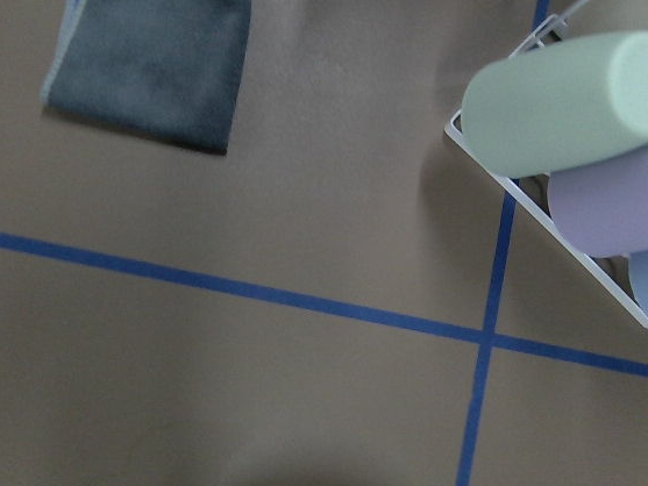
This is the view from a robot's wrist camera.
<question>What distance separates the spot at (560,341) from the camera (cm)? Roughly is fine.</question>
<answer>about 40 centimetres</answer>
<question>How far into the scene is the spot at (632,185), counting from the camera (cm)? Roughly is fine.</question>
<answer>about 29 centimetres</answer>
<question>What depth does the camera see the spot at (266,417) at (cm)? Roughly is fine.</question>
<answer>about 37 centimetres</answer>
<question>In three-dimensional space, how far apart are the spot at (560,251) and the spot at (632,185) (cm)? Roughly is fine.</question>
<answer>about 13 centimetres</answer>
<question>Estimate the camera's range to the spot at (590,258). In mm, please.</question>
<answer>about 405 millimetres</answer>
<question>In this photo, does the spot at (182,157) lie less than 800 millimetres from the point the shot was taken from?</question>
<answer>yes</answer>
